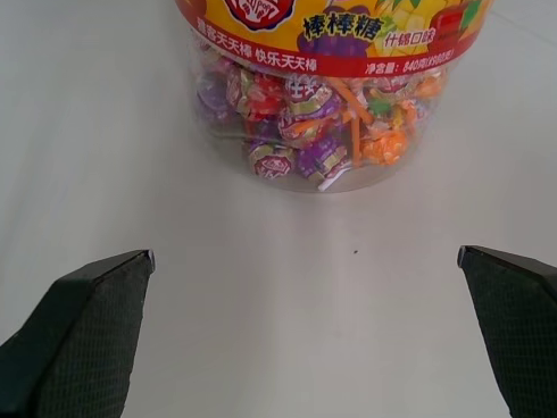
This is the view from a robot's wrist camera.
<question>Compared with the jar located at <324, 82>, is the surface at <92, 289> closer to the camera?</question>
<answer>yes</answer>
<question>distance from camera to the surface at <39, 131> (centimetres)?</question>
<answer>25.8 centimetres</answer>
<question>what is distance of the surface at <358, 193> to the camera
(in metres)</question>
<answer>0.250 metres</answer>
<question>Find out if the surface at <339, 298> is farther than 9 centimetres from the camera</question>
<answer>yes</answer>
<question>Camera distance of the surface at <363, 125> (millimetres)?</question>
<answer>202 millimetres</answer>
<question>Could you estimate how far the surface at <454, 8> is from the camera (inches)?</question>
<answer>6.1 inches</answer>
